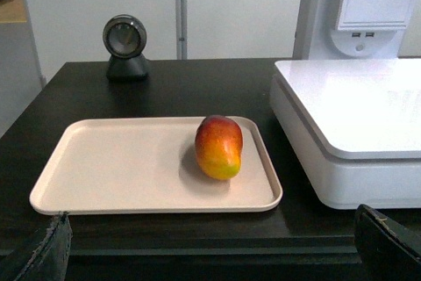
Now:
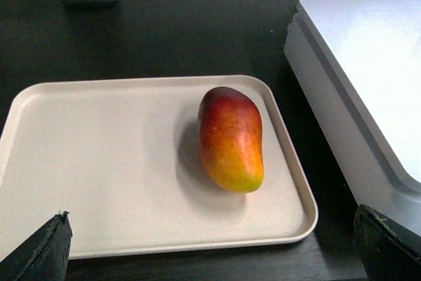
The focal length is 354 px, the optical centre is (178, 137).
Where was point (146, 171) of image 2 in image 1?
[156, 170]
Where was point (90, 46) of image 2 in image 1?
[125, 102]
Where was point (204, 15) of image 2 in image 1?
[212, 85]
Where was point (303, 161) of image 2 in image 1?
[278, 167]
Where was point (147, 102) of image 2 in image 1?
[163, 132]
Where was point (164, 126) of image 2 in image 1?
[173, 146]
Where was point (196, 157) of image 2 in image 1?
[195, 163]
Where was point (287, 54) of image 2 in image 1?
[271, 103]
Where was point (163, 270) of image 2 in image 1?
[163, 225]
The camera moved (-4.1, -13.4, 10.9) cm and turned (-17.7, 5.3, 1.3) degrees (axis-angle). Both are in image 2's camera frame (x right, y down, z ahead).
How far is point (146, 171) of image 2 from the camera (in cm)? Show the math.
In image 1: (156, 170)
Lens distortion: small
Corrected for the turn = (156, 170) rotated by (17.7, -5.3, -1.3) degrees = (121, 60)
Shift in y = 60 - 171 = -111 px
Pixels from centre = 60 - 137 = -77 px
Depth = (focal length * move down - pixels from centre * move ahead) / shift = (354 * (-13.4) - (-77) * 10.9) / (-111) = (-4743.6 - (-839.3)) / (-111) = -3904.3 / (-111) = 35.2 cm
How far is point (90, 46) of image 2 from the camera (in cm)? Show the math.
In image 1: (125, 102)
Lens distortion: small
Corrected for the turn = (125, 102) rotated by (17.7, -5.3, -1.3) degrees = (82, -16)
Shift in y = -16 - 46 = -62 px
Pixels from centre = -16 - 137 = -153 px
Depth = (focal length * move down - pixels from centre * move ahead) / shift = (354 * (-13.4) - (-153) * 10.9) / (-62) = (-4743.6 - (-1667.7)) / (-62) = -3075.9 / (-62) = 49.6 cm
